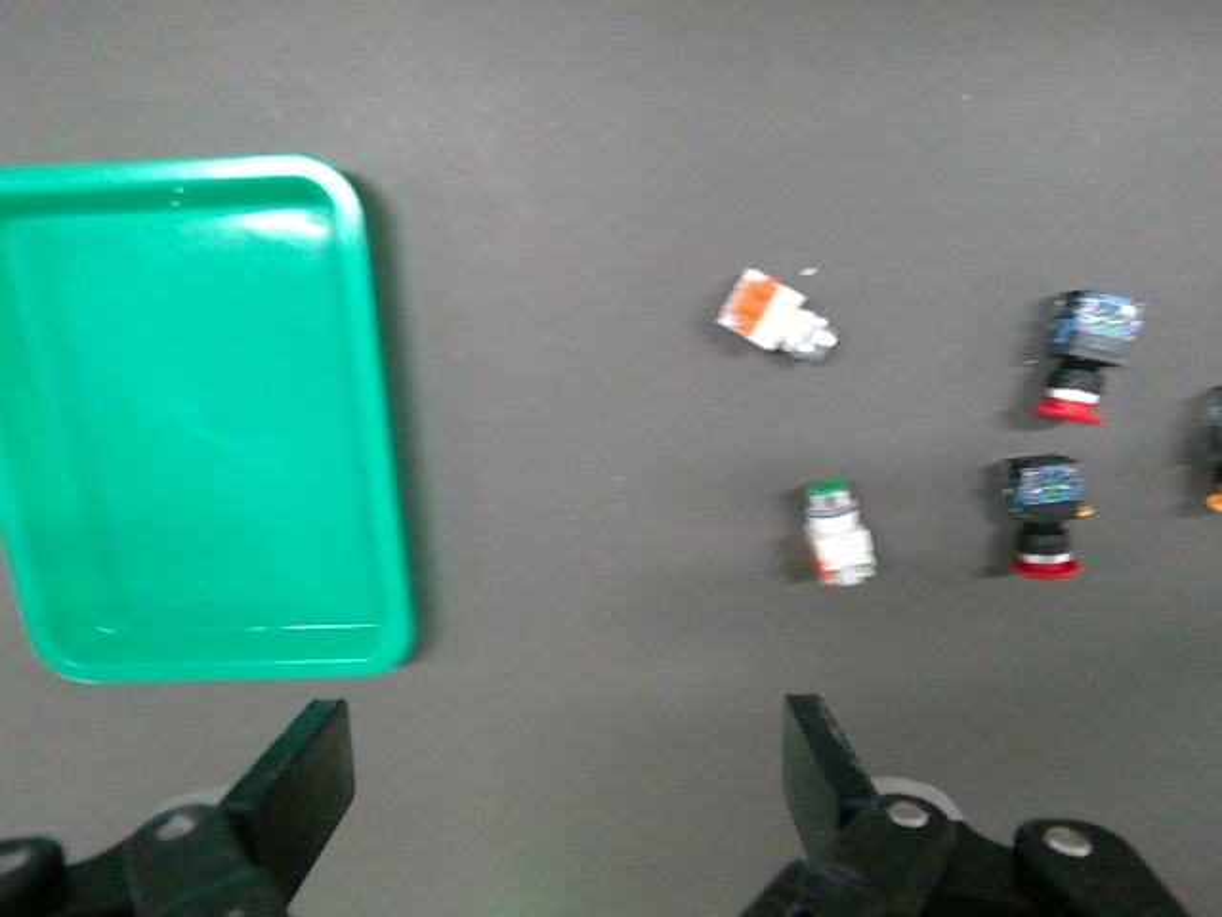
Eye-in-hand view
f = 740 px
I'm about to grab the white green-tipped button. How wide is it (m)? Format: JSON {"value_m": 0.037}
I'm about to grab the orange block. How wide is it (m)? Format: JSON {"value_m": 0.040}
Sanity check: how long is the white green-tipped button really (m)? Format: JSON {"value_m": 0.067}
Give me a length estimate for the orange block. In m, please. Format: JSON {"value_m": 0.069}
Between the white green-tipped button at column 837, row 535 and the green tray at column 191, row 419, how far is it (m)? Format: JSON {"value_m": 0.427}
